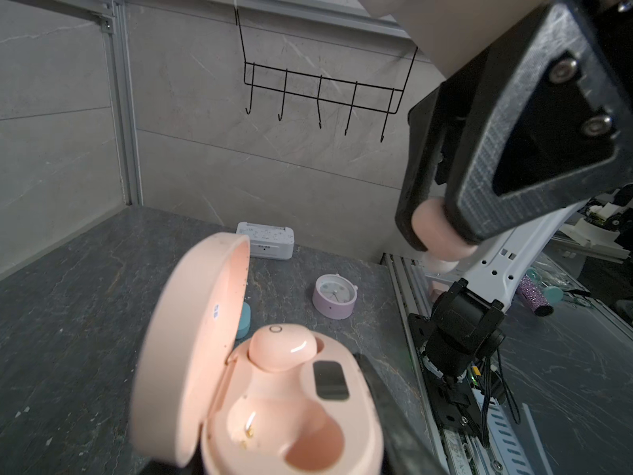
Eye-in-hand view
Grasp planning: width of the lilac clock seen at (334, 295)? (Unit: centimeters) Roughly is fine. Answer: 8 centimeters
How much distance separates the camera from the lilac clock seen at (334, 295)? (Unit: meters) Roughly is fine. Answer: 0.53 meters
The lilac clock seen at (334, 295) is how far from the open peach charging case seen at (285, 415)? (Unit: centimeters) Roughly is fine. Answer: 48 centimeters
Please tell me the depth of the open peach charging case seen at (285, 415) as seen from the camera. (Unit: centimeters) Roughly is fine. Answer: 6 centimeters
